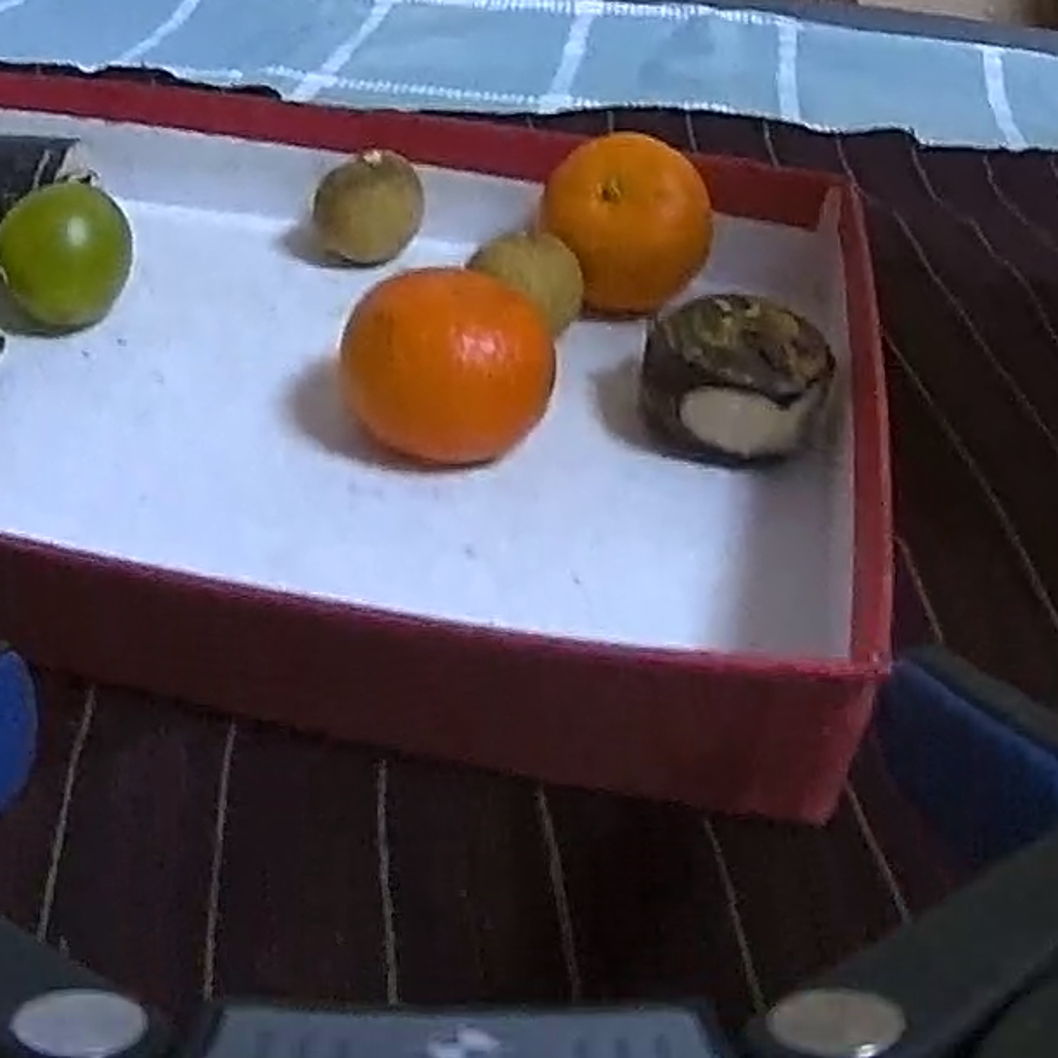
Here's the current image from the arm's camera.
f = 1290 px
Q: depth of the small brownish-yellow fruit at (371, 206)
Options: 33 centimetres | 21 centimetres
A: 33 centimetres
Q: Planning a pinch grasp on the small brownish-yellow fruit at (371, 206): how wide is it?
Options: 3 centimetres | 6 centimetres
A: 3 centimetres
